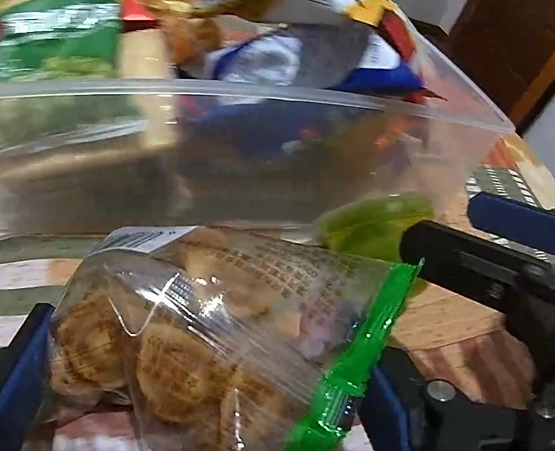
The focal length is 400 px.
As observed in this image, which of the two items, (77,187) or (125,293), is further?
(77,187)

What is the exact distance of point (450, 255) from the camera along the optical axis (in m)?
0.12

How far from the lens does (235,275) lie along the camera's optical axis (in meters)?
0.10

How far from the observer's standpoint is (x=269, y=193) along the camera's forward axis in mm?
164

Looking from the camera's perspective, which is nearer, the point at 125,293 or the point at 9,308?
the point at 125,293

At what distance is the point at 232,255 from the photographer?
0.10m

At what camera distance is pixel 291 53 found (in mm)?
140

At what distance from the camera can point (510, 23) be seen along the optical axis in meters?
1.66

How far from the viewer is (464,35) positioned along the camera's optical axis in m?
1.96

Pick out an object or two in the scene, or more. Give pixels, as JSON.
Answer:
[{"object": "clear cookie bag", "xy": [197, 336]}, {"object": "clear snack bin", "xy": [197, 146]}]

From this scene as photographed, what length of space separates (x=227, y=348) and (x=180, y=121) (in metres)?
0.07

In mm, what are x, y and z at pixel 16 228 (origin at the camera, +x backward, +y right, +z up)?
(-136, -103, -2)

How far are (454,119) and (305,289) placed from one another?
0.343ft

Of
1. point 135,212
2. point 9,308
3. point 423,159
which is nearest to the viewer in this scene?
point 9,308

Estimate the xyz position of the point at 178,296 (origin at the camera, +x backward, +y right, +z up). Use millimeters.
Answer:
(-94, -24, -17)

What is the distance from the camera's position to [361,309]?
0.10 meters

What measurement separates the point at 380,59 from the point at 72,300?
131 mm

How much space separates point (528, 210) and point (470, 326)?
62 millimetres
